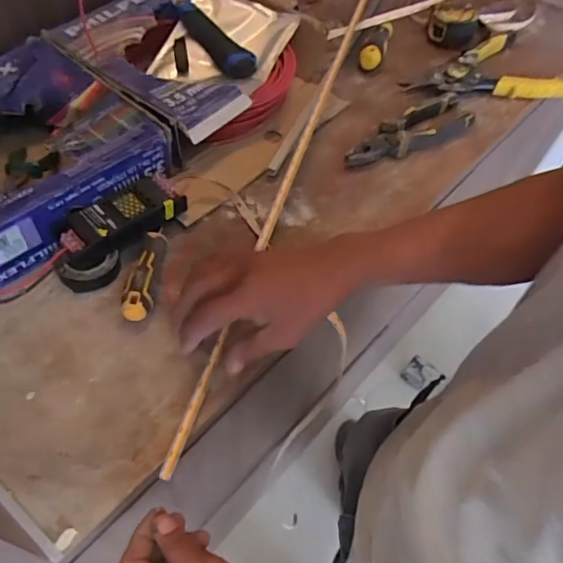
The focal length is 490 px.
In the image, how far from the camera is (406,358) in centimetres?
149.2

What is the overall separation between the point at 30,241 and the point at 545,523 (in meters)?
0.484

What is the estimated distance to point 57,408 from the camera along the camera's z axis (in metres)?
0.415

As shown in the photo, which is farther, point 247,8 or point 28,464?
point 247,8

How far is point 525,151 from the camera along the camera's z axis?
4.222 feet

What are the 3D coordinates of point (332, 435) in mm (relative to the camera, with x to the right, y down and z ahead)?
(140, 439, 1370)

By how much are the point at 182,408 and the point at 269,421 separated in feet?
1.396

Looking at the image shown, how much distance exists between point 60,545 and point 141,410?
0.128m

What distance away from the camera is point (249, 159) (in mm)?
654

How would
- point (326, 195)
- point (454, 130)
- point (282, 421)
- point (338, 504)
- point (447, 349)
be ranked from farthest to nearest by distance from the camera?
point (447, 349)
point (338, 504)
point (282, 421)
point (454, 130)
point (326, 195)

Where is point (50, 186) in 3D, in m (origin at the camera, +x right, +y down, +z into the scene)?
(-0.233, -0.094, 0.483)

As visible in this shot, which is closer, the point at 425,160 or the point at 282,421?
the point at 425,160

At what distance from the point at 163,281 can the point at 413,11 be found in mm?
604

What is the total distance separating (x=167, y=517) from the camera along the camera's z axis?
36.4 cm

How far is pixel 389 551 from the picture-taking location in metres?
0.409

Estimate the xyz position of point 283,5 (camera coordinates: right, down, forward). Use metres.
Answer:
(-0.003, -0.380, 0.746)

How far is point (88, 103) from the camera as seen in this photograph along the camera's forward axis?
57.8cm

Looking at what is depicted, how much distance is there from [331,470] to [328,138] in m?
0.972

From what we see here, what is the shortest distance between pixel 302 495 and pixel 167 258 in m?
0.997

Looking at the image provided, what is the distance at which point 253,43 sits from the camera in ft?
2.356

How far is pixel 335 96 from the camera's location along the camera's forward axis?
0.721 meters

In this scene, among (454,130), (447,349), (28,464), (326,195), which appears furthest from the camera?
(447,349)

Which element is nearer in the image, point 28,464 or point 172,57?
point 28,464
